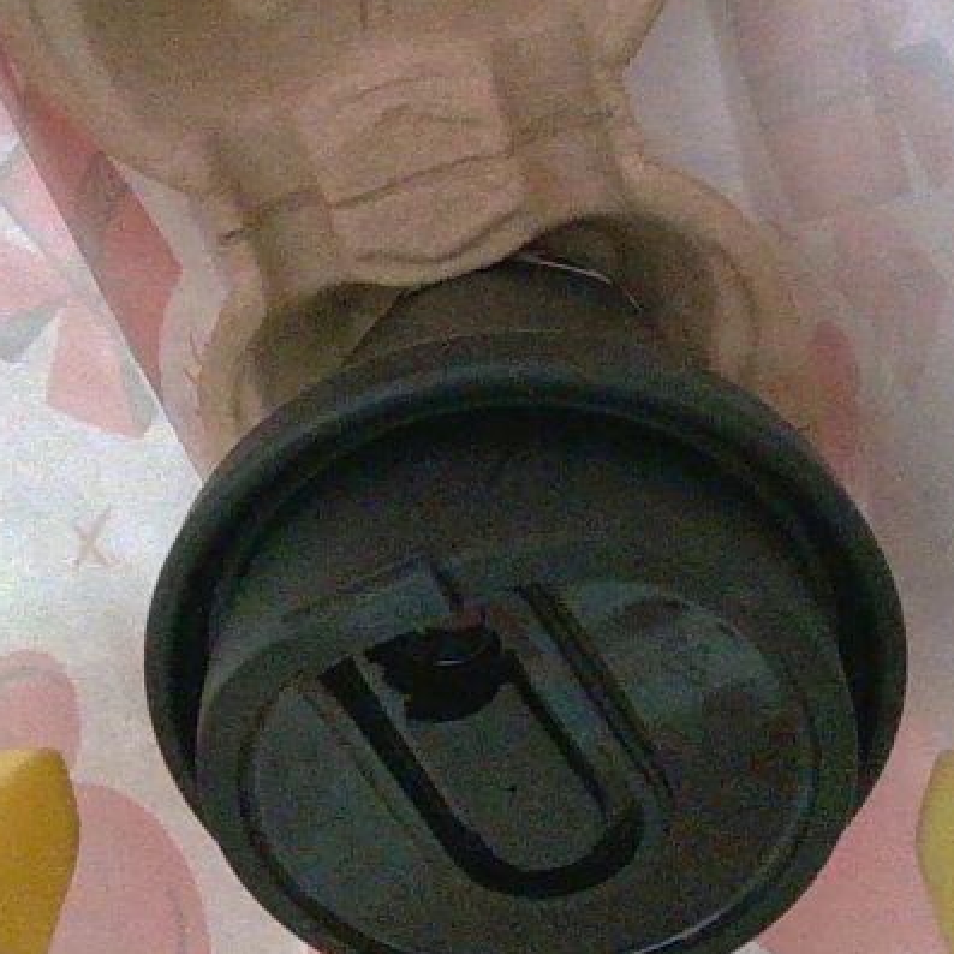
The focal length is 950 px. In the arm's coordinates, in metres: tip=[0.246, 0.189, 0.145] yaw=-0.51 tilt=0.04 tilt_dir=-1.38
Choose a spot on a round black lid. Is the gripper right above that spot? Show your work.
Round black lid: at (527, 702)
Going straight down, the gripper lands at: (497, 763)
Gap right in the picture ≈ 0.003 m
Gap up in the picture ≈ 0.007 m
Picture right, in the arm's axes = (cos(yaw), sin(yaw)) = (cos(-0.51), sin(-0.51)) = (0.873, -0.488)
Picture up, in the arm's axes = (-sin(yaw), cos(yaw)) = (0.488, 0.873)
Move = gap right * picture right + gap up * picture up = 0.003 * (0.873, -0.488) + 0.007 * (0.488, 0.873) = (0.006, 0.005) m
Goal = tip + move = (0.246, 0.189) + (0.006, 0.005) = (0.252, 0.194) m
Length of the move = sqrt(0.006^2 + 0.005^2) = 0.008 m
Lined up (within 0.02 m)? 0.008 < 0.02, so yes
